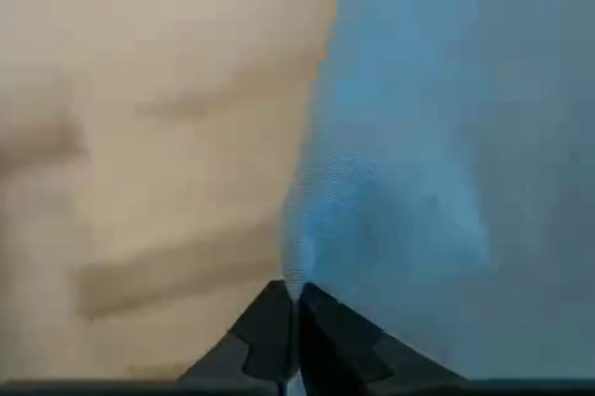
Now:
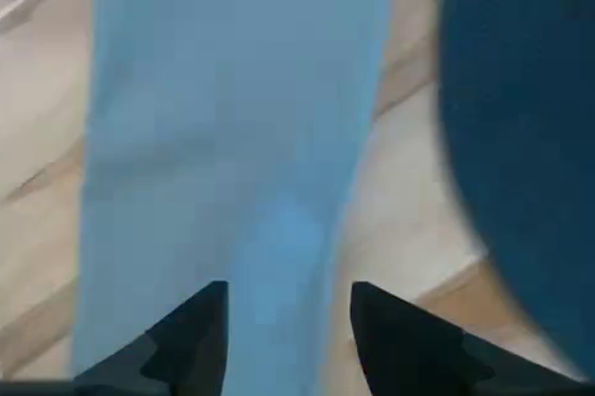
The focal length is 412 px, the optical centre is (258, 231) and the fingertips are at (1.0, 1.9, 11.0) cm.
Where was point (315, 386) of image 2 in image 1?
out of view
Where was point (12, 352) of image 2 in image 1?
[102, 297]
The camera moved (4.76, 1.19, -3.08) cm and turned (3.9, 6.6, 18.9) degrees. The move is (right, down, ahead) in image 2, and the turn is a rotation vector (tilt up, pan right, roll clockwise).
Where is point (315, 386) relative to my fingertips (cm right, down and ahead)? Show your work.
Match in image 1: out of view, so can't triangulate
Depth ≈ 16.0 cm
Right of the camera = (x − centre x) × depth ÷ focal length = (315 − 258) × 16.0 ÷ 412 = 2.2 cm
Down from the camera = (y − centre y) × depth ÷ focal length = (386 − 231) × 16.0 ÷ 412 = 6.0 cm
From the fingertips = (right, down, depth) − fingertips = (2.2, 6.0, 16.0) − (1.0, 1.9, 11.0) = (1.2, 4.1, 5.0) cm
Would closing now pinch that exact spot? no
